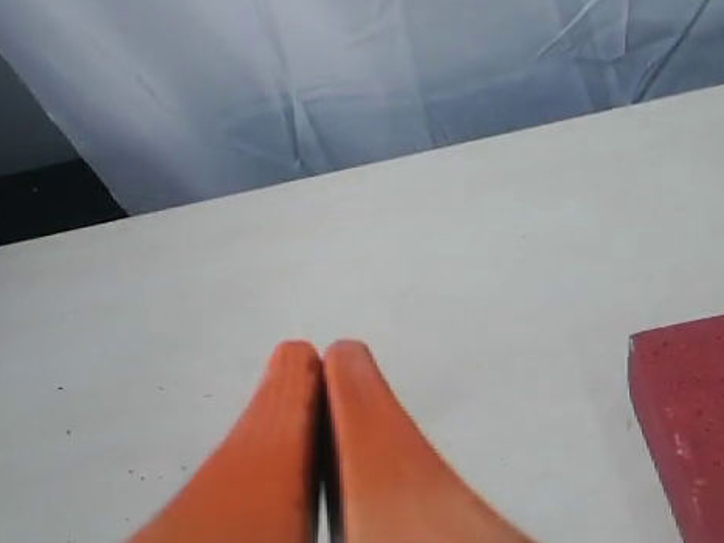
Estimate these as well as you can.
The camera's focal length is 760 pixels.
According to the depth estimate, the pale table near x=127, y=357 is 53.1 centimeters from the camera.
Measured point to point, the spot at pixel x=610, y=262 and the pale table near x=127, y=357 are 32.7 centimeters apart.
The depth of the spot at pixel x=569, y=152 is 55.3 centimeters.
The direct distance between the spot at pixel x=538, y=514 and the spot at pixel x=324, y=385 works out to 34.4 centimeters.
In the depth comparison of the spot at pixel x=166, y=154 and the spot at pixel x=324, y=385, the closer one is the spot at pixel x=324, y=385.
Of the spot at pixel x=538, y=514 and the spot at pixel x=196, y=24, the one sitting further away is the spot at pixel x=196, y=24.
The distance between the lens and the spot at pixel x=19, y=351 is 55.6 centimeters.
